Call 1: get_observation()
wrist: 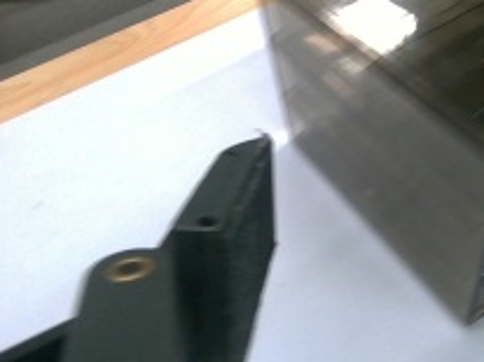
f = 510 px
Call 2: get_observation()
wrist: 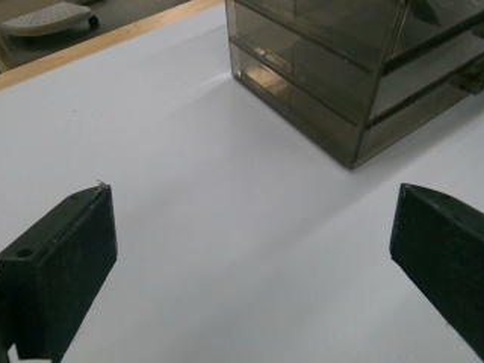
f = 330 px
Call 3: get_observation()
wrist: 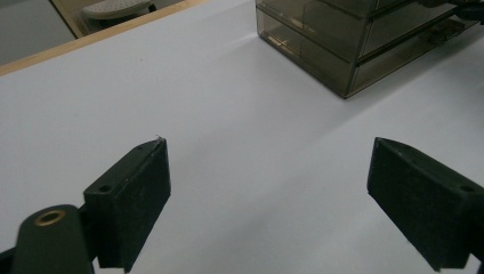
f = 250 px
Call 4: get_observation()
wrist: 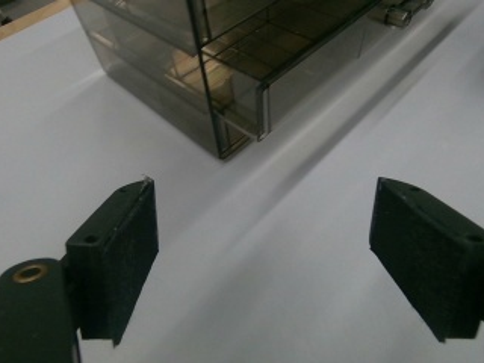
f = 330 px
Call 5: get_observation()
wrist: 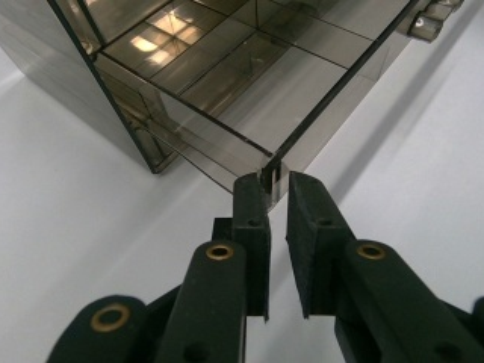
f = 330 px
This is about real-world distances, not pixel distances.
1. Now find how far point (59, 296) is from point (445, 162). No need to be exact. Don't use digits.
Nineteen centimetres
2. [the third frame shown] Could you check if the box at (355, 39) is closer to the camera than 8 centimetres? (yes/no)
No
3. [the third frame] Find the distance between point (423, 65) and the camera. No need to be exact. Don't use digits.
Twenty-three centimetres
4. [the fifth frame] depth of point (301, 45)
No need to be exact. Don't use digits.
Twenty-one centimetres
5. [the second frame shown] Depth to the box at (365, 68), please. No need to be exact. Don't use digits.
Sixteen centimetres
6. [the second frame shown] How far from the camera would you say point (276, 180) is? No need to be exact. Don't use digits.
Twenty-one centimetres
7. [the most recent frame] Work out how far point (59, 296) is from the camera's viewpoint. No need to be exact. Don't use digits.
Fourteen centimetres
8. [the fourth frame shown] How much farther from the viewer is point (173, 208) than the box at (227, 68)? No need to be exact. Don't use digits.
Three centimetres
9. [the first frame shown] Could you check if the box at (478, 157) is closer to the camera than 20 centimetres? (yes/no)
Yes
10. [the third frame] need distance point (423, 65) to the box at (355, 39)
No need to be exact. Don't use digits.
Eleven centimetres
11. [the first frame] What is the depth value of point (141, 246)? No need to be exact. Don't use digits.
Twenty-six centimetres
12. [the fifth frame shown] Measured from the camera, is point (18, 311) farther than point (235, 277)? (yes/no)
Yes
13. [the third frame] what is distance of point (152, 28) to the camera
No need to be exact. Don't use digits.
Thirty-two centimetres
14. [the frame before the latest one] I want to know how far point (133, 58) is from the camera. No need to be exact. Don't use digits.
Nineteen centimetres
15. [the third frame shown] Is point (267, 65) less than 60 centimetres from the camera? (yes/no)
Yes
